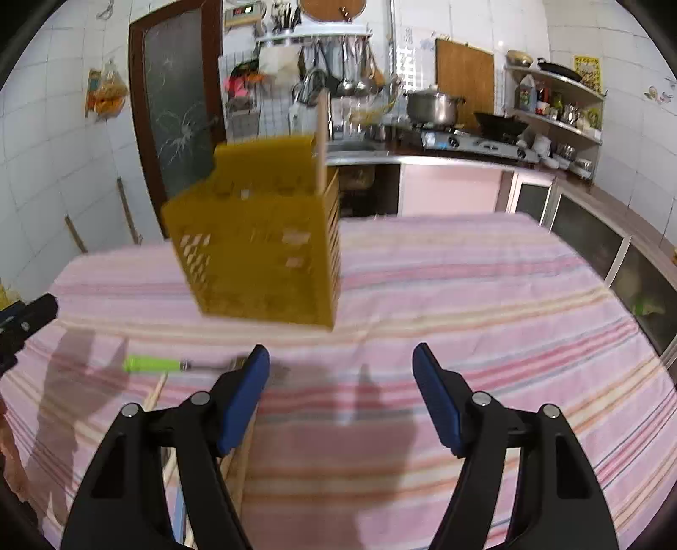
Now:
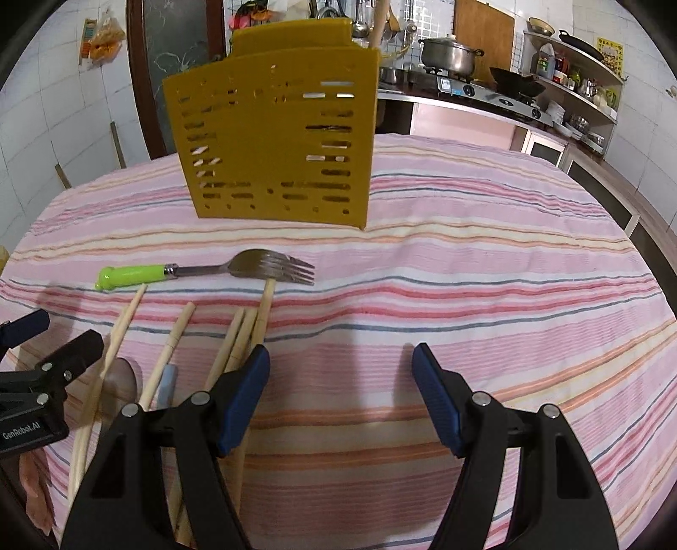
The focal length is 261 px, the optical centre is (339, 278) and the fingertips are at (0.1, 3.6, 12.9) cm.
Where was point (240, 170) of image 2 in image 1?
[230, 286]
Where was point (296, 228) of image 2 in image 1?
[279, 331]
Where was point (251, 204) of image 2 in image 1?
[243, 311]
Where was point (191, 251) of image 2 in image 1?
[199, 349]
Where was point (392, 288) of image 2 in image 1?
[350, 385]
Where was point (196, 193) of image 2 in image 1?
[199, 297]
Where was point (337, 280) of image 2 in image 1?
[309, 380]
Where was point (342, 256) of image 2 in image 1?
[312, 359]
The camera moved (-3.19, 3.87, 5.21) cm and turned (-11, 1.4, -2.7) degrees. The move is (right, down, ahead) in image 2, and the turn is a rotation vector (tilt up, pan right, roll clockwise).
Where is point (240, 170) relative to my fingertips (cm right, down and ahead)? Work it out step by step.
Match in image 1: (230, 286)
Lens distortion: too large to triangulate
Depth ~ 17.1 cm
Right of the camera ~ -7.3 cm
Down from the camera ~ -7.9 cm
Offset = (right, down, depth) - fingertips = (-7.3, -7.9, 17.1) - (0.1, 3.6, 12.9) = (-7.4, -11.5, 4.2) cm
Between the fingers? no
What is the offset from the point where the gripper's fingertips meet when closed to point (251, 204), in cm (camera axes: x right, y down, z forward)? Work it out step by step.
Match in image 1: (243, 311)
Lens distortion: too large to triangulate
Depth ~ 19.4 cm
Right of the camera ~ -7.0 cm
Down from the camera ~ -5.9 cm
Offset = (right, down, depth) - fingertips = (-7.0, -5.9, 19.4) - (0.1, 3.6, 12.9) = (-7.1, -9.5, 6.5) cm
Between the fingers? no
